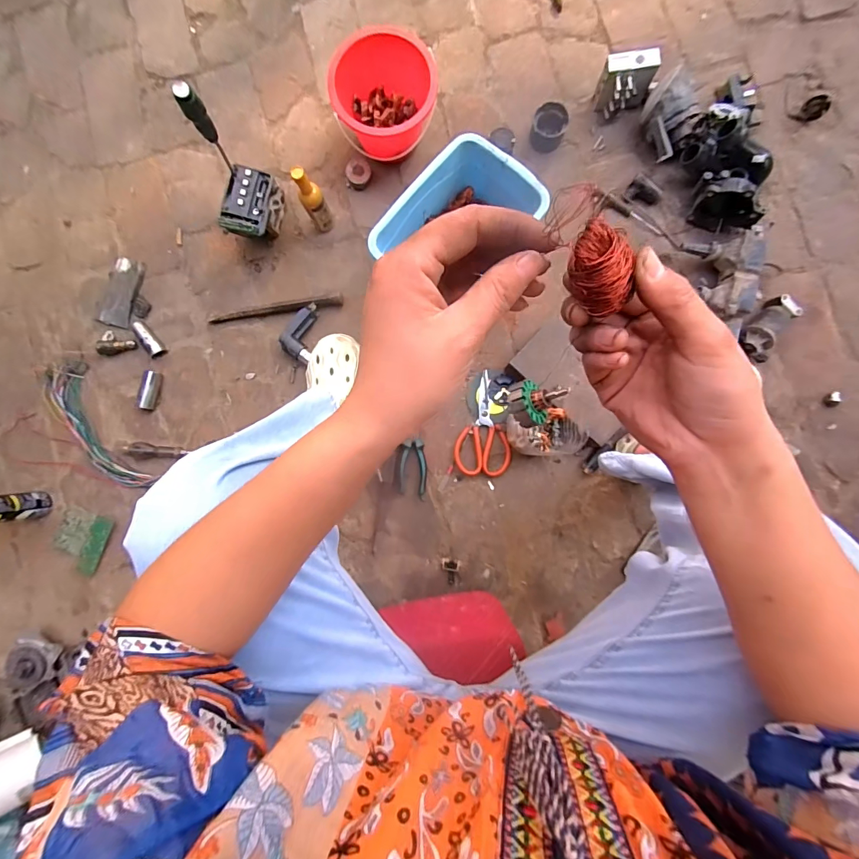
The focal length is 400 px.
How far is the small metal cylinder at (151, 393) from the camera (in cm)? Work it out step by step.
Edges: (154, 370), (145, 411)
Real size parallel to the image plane ≈ 8.5 cm
Apparent size = √((154 − 145)² + (411 − 370)²) = 42 px
Distance from the camera = focal length × real size ÷ apparent size = 400 × 8.5 ÷ 42 = 81.0 cm
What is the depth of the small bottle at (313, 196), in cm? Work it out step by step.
Edges: (297, 166), (326, 233)
Real size parallel to the image plane ≈ 13.1 cm
Apparent size = √((326 − 297)² + (233 − 166)²) = 73 px
Distance from the camera = focal length × real size ÷ apparent size = 400 × 13.1 ÷ 73 = 71.8 cm
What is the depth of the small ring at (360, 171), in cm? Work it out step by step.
Edges: (357, 157), (357, 190)
Real size parallel to the image plane ≈ 6.6 cm
Apparent size = 190 − 157 = 33 px
Distance from the camera = focal length × real size ÷ apparent size = 400 × 6.6 ÷ 33 = 80.0 cm
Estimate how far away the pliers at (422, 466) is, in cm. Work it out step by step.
Edges: (423, 440), (419, 498)
Real size parallel to the image plane ≈ 11.2 cm
Apparent size = √((423 − 419)² + (498 − 440)²) = 58 px
Distance from the camera = focal length × real size ÷ apparent size = 400 × 11.2 ÷ 58 = 77.2 cm
